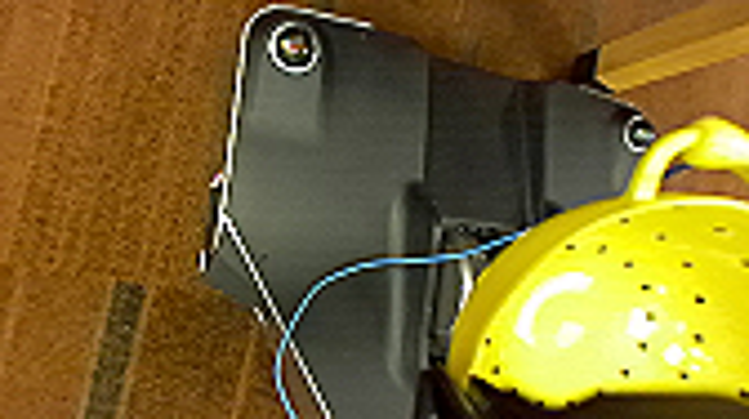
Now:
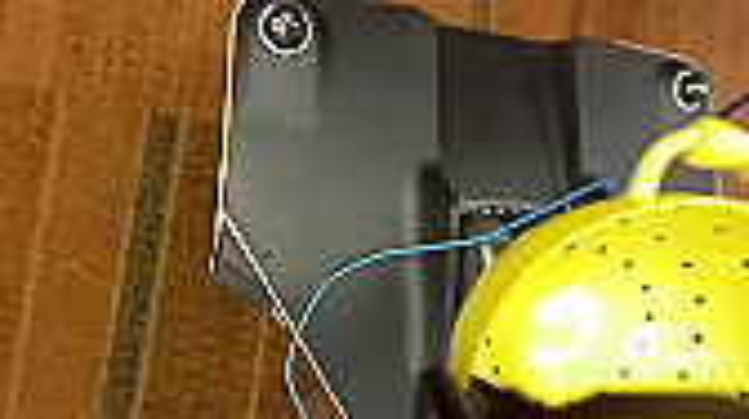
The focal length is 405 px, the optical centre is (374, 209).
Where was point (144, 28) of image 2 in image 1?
[116, 202]
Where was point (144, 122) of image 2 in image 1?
[109, 294]
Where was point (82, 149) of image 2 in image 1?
[41, 323]
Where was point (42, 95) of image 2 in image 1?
[1, 271]
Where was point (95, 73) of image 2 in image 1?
[61, 247]
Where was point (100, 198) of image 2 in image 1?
[56, 371]
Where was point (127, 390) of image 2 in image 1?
out of view
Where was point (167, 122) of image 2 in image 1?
[132, 293]
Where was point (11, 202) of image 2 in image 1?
out of view
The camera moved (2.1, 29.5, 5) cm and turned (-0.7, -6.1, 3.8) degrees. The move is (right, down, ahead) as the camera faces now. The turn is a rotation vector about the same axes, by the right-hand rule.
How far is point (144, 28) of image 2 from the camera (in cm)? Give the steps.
Match in image 1: (116, 202)
Lens distortion: small
Without the rotation = (116, 202) rotated by (0.7, 6.1, -3.8) degrees = (173, 212)
Parallax in y = 212 - 28 = 184 px
Pixels from centre = 212 - 209 = 3 px
Depth = (focal length · move down - pixels from centre · move ahead) / parallax = (405 · 29.5 - 3 · 5) / 184 = (11947.5 - 15) / 184 = 11932.5 / 184 = 64.9 cm
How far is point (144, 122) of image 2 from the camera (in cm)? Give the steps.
Match in image 1: (109, 294)
Lens distortion: small
Without the rotation = (109, 294) rotated by (0.7, 6.1, -3.8) degrees = (173, 299)
Parallax in y = 299 - 122 = 177 px
Pixels from centre = 299 - 209 = 90 px
Depth = (focal length · move down - pixels from centre · move ahead) / parallax = (405 · 29.5 - 90 · 5) / 177 = (11947.5 - 450) / 177 = 11497.5 / 177 = 65.0 cm
